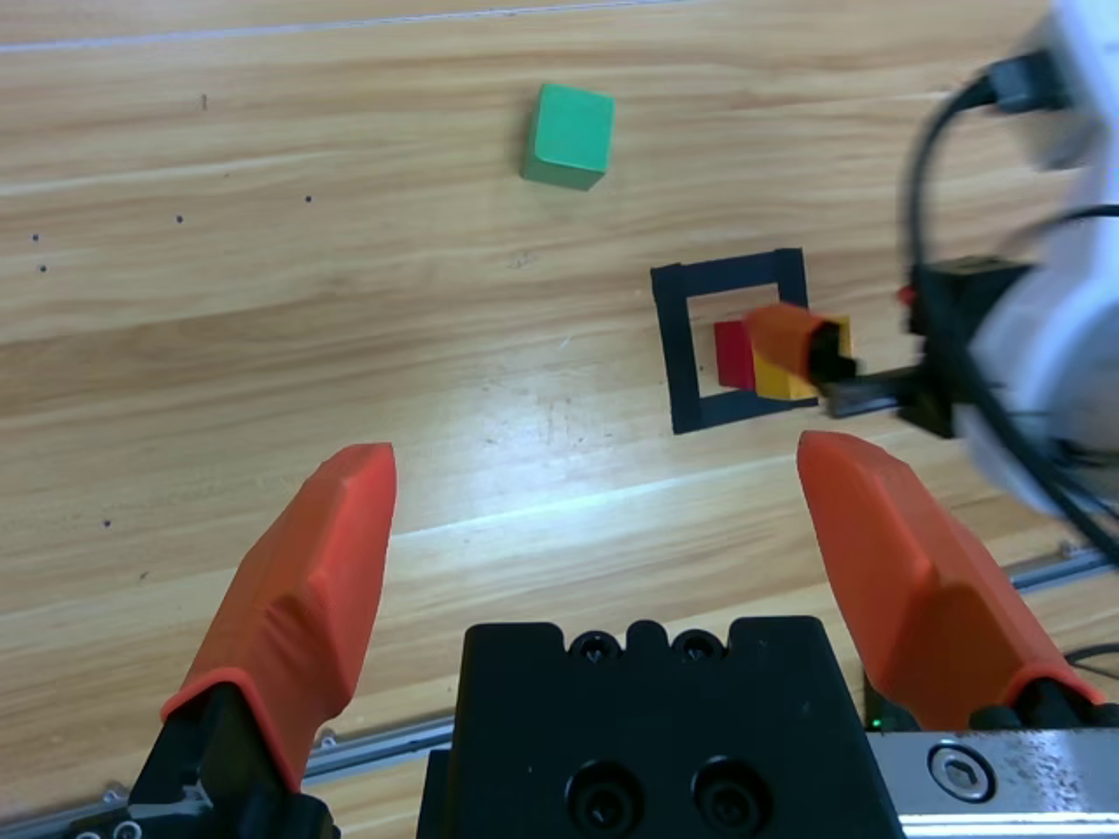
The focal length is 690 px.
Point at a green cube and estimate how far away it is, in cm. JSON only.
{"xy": [572, 138], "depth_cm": 36.0}
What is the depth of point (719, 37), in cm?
41.2
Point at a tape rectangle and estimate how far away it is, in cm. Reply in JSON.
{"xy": [686, 359], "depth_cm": 42.7}
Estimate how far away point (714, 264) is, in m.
0.425
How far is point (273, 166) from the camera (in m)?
0.369
